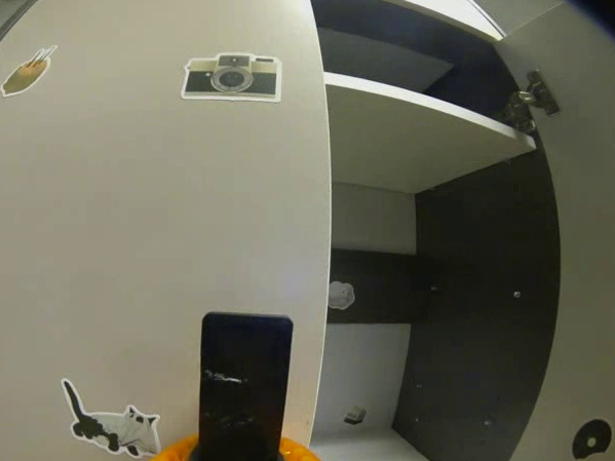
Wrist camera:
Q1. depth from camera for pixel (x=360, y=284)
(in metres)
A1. around 0.474 m

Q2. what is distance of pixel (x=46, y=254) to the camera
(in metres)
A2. around 0.125 m

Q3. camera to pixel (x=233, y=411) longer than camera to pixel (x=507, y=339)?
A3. no

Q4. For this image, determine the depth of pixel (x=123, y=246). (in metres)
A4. around 0.137 m

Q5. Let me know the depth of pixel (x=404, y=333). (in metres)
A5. around 0.477 m

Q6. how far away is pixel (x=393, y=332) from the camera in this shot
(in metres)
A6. around 0.473 m

